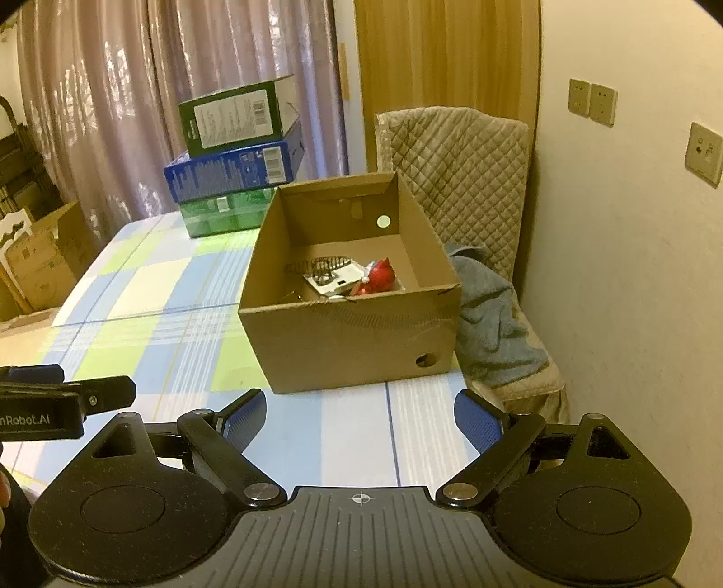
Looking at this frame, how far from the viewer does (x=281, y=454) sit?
1.085 feet

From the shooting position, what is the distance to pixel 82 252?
3.657 feet

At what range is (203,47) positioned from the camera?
1102 mm

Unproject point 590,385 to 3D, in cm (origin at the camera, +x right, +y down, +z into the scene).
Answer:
(61.2, 19.1, 73.5)

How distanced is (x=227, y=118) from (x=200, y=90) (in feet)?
3.63

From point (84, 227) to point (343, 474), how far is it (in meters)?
1.58

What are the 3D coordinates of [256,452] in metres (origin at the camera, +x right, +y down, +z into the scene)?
(-0.113, 0.151, 0.333)

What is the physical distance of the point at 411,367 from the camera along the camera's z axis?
375 mm

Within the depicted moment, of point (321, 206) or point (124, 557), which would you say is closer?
point (124, 557)

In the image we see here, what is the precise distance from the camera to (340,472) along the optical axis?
0.31 metres

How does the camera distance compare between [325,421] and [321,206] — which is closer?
[325,421]

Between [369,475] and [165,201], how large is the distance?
6.178ft

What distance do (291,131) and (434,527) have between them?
2.455 feet

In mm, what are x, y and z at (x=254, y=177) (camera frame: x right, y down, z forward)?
(-216, -277, 628)

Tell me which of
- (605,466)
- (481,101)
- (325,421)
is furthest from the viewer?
(481,101)

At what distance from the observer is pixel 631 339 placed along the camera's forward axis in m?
0.57

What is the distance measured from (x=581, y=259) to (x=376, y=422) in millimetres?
715

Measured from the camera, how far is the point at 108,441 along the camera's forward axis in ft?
0.21

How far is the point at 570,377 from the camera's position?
834 mm

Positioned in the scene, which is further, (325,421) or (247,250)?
(247,250)

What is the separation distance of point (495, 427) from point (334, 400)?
0.998ft

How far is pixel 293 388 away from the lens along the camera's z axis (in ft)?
1.26

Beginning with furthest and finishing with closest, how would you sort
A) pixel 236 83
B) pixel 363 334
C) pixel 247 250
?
1. pixel 236 83
2. pixel 247 250
3. pixel 363 334
